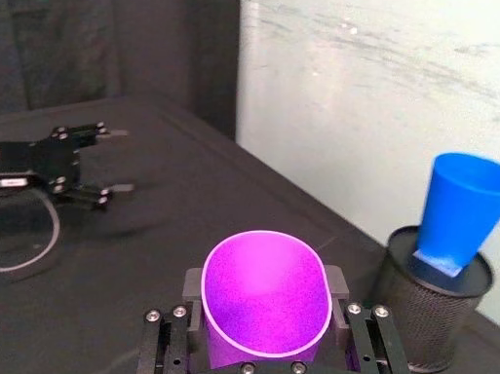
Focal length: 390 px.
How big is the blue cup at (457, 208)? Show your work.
True size ≈ 9.9 cm
Edge pixels: (425, 261), (487, 160)
Size in pixels = √((487 − 425)² + (261 − 160)²) = 119 px
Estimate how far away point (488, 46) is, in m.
0.563
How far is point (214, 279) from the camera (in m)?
0.163
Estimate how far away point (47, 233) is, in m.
0.456
